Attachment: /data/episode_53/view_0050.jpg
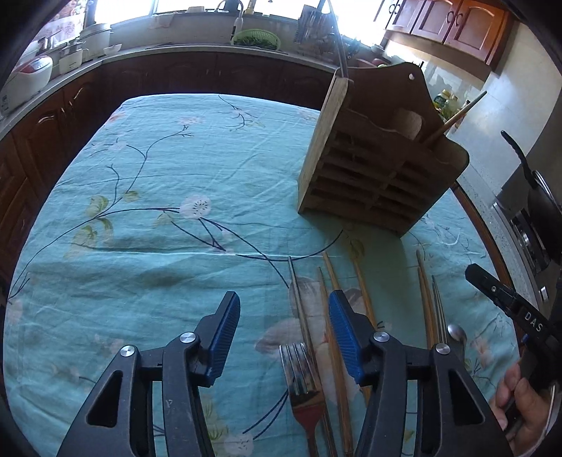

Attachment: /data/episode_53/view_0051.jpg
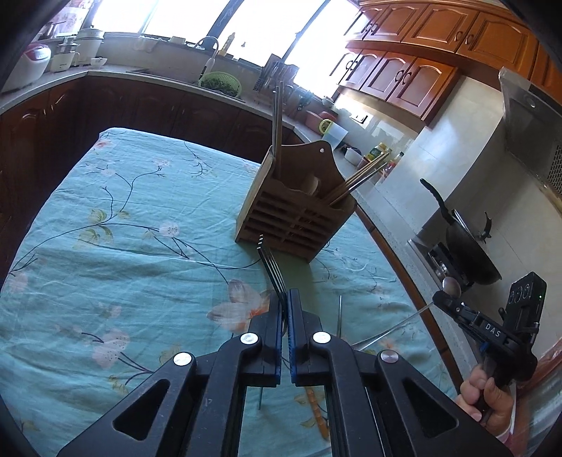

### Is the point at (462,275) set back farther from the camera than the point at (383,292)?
yes

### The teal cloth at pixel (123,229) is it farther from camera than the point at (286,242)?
no

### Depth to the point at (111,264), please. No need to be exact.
8 inches

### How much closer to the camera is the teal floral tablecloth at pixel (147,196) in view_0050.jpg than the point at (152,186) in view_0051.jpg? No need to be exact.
5 inches

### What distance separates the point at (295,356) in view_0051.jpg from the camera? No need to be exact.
3 inches

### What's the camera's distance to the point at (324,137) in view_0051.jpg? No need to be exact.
52 inches

